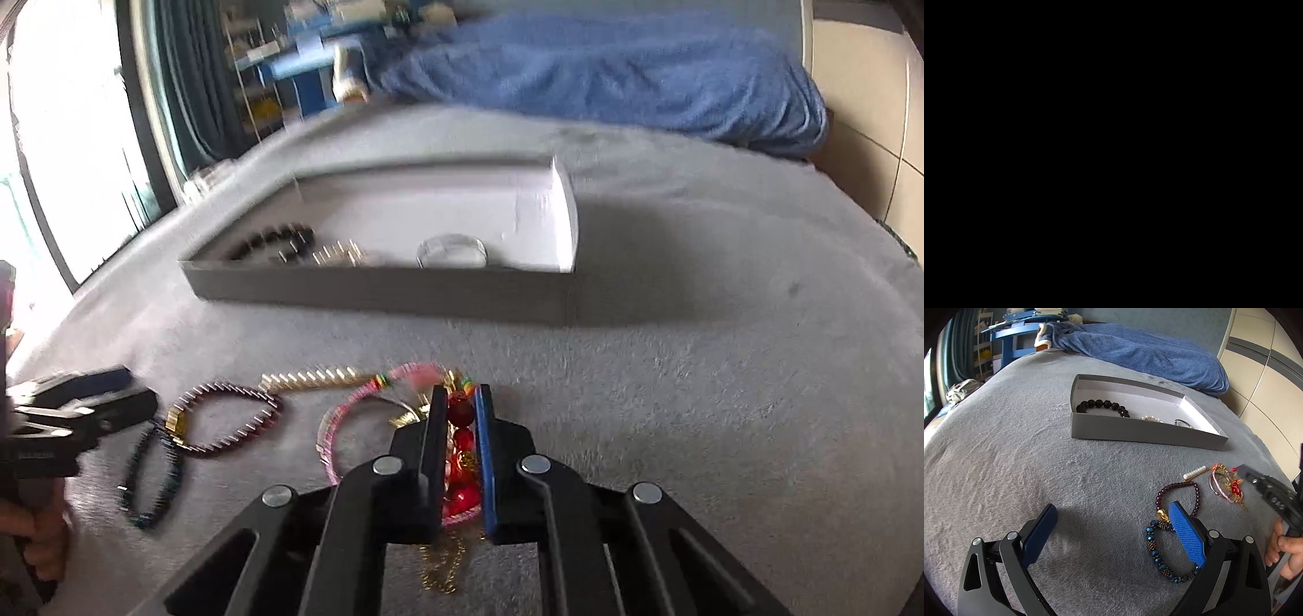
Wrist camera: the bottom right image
How much is the distance from the grey fleece blanket located at <1007, 462> to the blue blanket located at <1149, 353>?
Answer:
96.0 cm
Can you tell how far the point at <1007, 490> is from the camera?
Answer:
10.7 cm
depth from camera for the pearl pin located at <1195, 472>
Answer:
17.3 cm
What distance separates the shallow grey box located at <1137, 428> from the camera?
Answer:
17.3 cm
Camera distance of the point at <1056, 490>?
Answer:
12.1 cm
Is the blue blanket located at <1149, 353> further away from the camera than the grey fleece blanket located at <1007, 462>? Return a boolean.
Answer:
true
In three-dimensional space, how far apart are the pearl pin located at <1195, 472> and the point at <1110, 514>?
Answer:
12.9 cm
